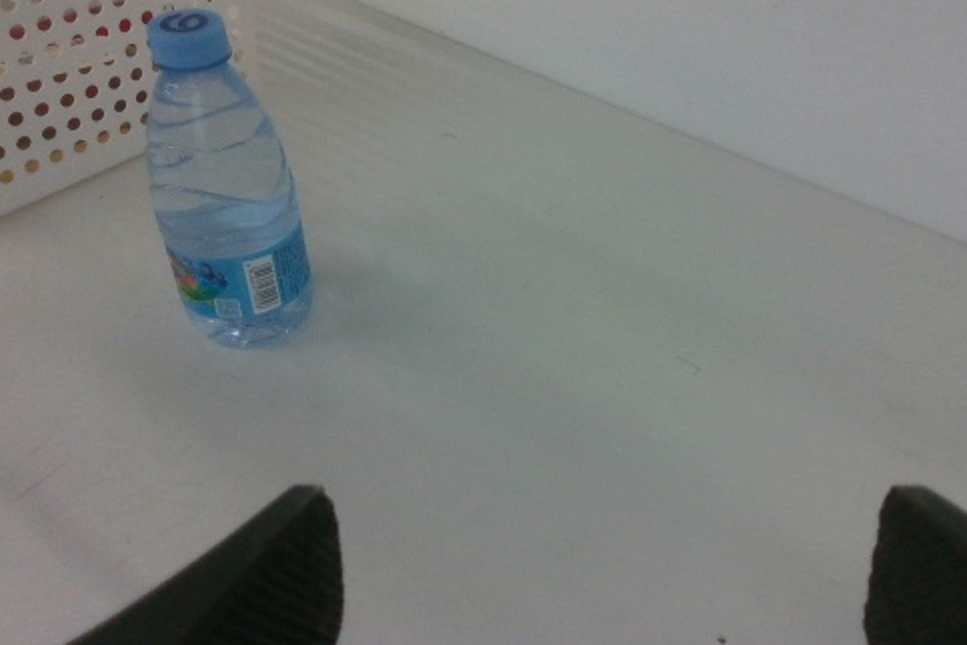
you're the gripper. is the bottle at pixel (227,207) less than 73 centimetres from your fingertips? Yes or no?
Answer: Yes
